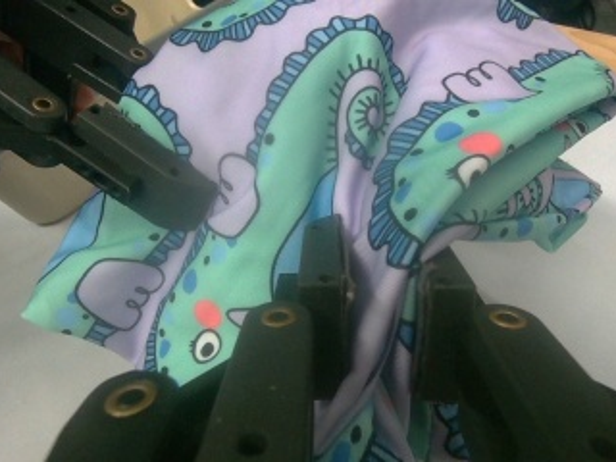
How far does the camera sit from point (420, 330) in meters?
0.078

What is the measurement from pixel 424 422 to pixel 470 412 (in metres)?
0.023

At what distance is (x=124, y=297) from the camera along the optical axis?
108 millimetres

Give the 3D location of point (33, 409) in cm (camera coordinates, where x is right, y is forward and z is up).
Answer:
(-16.0, 25.0, -10.4)

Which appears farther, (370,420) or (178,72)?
(178,72)

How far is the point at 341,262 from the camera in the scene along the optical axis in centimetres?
7.6

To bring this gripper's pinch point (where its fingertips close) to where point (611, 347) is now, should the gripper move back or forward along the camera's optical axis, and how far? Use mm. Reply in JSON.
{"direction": "forward", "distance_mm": 66}

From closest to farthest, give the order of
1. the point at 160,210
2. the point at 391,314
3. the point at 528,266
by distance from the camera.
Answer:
1. the point at 391,314
2. the point at 160,210
3. the point at 528,266

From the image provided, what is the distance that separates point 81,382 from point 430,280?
0.820 ft

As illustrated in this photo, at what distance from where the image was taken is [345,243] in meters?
0.085

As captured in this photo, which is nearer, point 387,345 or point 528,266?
point 387,345

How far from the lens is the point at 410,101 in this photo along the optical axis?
0.296ft

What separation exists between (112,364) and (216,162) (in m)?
0.204

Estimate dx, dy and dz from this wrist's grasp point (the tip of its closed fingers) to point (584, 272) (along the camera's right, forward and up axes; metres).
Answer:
(0.125, 0.091, -0.014)

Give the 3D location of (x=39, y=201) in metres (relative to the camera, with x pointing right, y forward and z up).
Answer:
(-0.212, 0.339, 0.024)

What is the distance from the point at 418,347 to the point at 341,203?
34 mm

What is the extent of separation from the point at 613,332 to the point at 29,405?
1.034 ft

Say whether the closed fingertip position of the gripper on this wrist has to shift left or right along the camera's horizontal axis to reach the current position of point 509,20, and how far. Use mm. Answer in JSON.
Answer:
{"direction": "right", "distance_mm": 32}

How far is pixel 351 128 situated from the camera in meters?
0.091

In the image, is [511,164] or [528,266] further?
[528,266]

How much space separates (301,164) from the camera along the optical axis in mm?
91

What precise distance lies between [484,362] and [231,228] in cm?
5.7

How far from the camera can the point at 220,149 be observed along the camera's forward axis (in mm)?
100

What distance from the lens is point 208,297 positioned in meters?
0.095

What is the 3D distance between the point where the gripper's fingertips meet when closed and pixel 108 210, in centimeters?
6.8

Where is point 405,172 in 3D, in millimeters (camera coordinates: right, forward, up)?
(20, 83, 12)

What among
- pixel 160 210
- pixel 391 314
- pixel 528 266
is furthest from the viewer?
pixel 528 266
